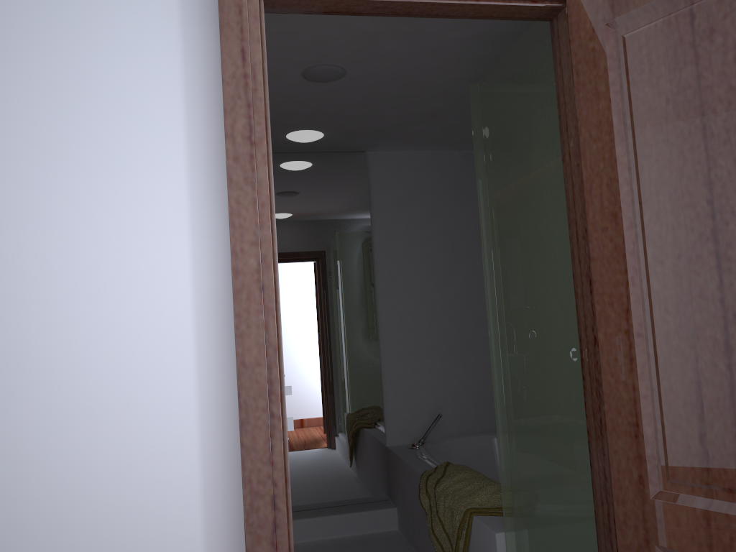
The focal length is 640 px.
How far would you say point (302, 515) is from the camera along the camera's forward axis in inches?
147

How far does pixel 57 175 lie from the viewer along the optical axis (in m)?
1.24

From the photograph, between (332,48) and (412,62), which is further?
(412,62)

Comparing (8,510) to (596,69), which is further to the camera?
(596,69)

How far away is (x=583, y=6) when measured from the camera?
4.54 ft

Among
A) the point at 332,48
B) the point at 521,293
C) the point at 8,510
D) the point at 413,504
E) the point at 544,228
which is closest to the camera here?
the point at 8,510

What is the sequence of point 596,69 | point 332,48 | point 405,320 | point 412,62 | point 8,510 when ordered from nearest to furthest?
point 8,510, point 596,69, point 332,48, point 412,62, point 405,320

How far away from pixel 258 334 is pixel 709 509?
90 cm

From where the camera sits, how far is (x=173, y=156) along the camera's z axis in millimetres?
1281

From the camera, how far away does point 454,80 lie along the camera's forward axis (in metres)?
2.98

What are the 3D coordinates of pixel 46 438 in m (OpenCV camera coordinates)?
(-0.60, 0.30, 1.19)

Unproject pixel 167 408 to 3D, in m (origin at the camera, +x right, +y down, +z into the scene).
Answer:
(-0.39, 0.26, 1.24)

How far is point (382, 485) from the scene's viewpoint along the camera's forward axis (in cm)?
392

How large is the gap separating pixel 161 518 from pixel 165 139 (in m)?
0.74

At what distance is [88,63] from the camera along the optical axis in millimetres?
1266

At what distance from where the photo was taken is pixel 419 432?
4.01 m

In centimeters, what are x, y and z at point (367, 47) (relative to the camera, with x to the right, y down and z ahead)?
(0, -92, 257)

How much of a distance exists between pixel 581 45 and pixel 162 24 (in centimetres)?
89

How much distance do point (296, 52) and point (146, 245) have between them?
157cm

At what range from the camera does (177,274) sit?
1.26 meters

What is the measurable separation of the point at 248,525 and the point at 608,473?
0.77m

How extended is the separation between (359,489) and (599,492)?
2664 mm

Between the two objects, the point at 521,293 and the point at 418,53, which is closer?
the point at 521,293
